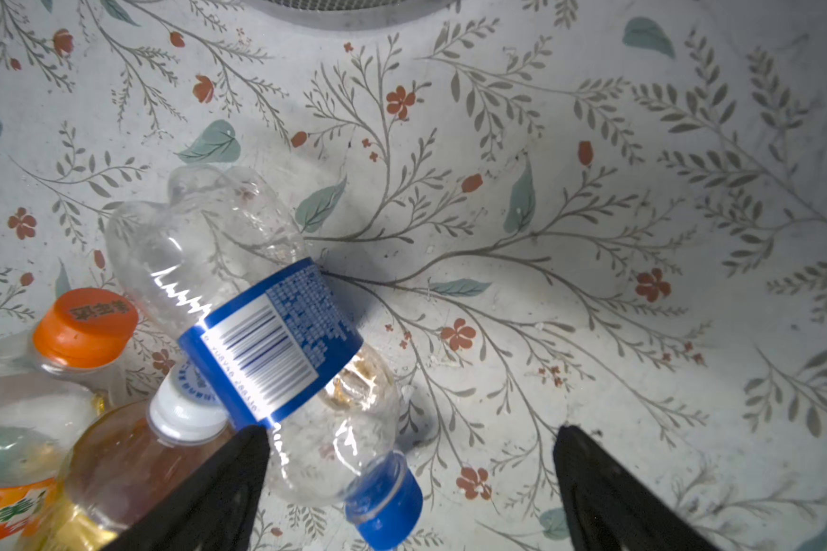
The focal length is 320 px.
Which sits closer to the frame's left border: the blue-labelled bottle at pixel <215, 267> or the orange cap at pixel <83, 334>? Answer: the orange cap
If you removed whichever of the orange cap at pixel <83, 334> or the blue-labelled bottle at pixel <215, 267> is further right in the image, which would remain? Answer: the orange cap
